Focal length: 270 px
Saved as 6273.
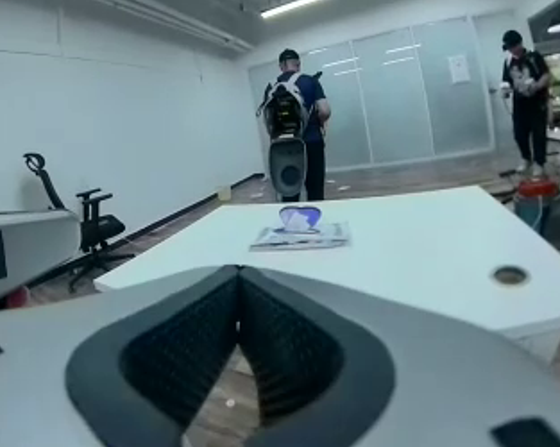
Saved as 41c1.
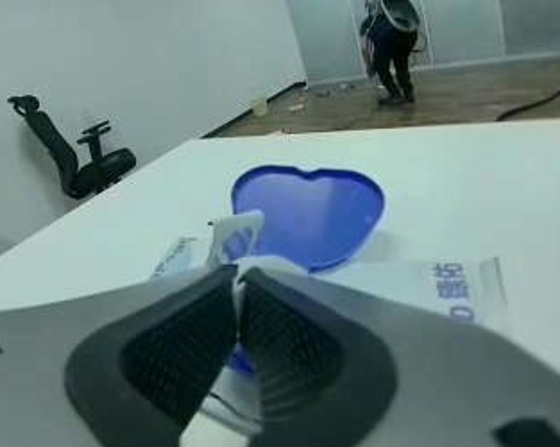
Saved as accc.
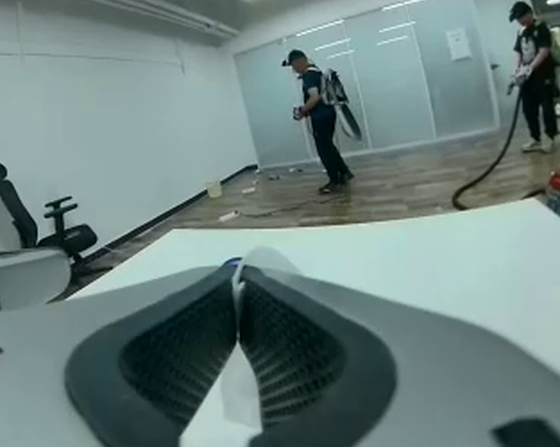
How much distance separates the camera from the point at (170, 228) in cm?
295 centimeters
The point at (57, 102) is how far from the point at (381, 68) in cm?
442 centimeters
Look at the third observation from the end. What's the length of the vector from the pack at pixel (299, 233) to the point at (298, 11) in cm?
515 centimeters
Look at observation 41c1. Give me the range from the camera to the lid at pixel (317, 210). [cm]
19 centimeters
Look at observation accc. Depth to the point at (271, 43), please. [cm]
402 centimeters
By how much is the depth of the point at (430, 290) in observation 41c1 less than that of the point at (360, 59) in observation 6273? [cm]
391 centimeters
